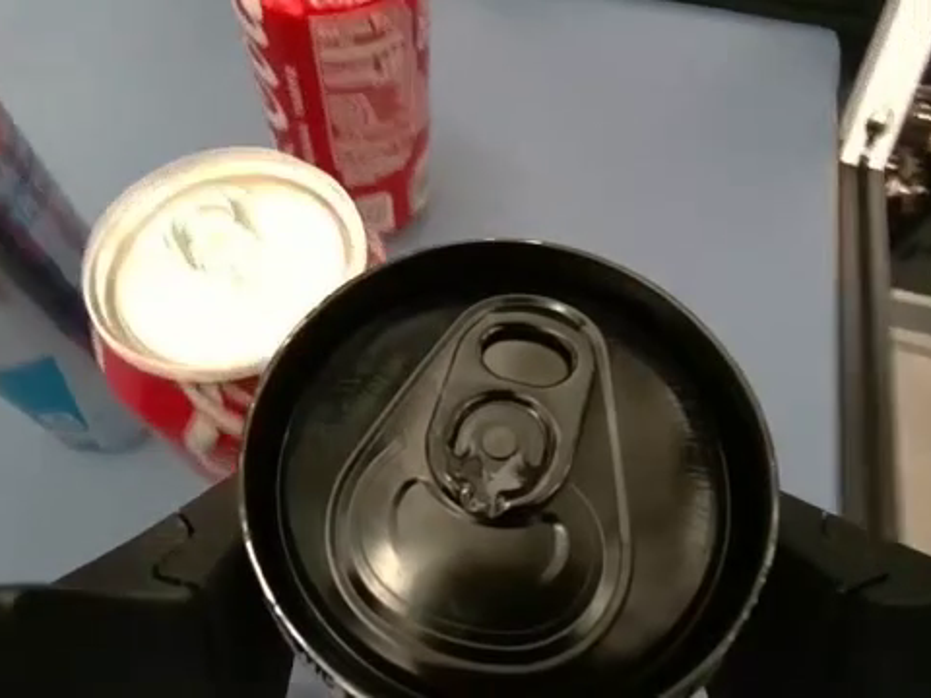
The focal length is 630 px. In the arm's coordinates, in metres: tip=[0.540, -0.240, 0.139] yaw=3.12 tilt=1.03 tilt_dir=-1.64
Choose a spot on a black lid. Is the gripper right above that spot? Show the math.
Black lid: at (505, 466)
Spot straight below the gripper: (480, 463)
Offset right in the image ≈ -0.004 m
Offset up in the image ≈ -0.019 m
Image right, in the arm's axes = (cos(yaw), sin(yaw)) = (cos(3.12), sin(3.12)) = (-1.000, 0.022)
Image up, in the arm's axes = (-sin(yaw), cos(yaw)) = (-0.022, -1.000)
Move = offset right × image right + offset up × image up = -0.004 × (-1.000, 0.022) + (-0.019) × (-0.022, -1.000) = (0.004, 0.019) m
New position = tip + move = (0.540, -0.240) + (0.004, 0.019) = (0.544, -0.221) m
Distance to move = √(0.004² + 0.019²) = 0.019 m
Lined up (within 0.02 m)? 0.019 < 0.02, so yes
